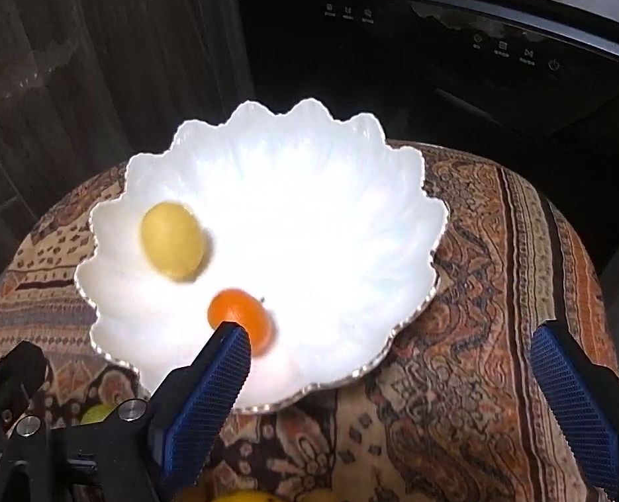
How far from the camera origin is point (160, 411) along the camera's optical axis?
7.9 centimetres

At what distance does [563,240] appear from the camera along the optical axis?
310mm

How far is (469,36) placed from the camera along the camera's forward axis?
13.68 inches

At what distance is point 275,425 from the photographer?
0.860 feet

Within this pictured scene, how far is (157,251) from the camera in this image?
29.9 centimetres

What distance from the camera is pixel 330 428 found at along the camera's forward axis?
256 mm

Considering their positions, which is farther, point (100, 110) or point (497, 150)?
point (100, 110)

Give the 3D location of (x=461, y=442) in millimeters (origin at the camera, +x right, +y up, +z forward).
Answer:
(92, -128, 231)

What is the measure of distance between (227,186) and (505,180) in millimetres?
270

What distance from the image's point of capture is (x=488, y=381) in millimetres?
255

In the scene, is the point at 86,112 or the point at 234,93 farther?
the point at 234,93

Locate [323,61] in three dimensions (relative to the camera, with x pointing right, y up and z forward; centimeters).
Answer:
(1.1, 25.0, 50.1)

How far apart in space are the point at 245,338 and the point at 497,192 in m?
0.319

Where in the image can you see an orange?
(245, 317)

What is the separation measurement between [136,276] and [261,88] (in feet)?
1.371

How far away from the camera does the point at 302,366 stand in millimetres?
274

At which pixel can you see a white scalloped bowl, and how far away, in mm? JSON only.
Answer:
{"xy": [332, 220], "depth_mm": 345}

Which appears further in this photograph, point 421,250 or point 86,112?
point 86,112

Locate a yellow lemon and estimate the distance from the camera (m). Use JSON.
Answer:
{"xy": [172, 239], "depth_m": 0.299}

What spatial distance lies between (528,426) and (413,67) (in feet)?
1.270
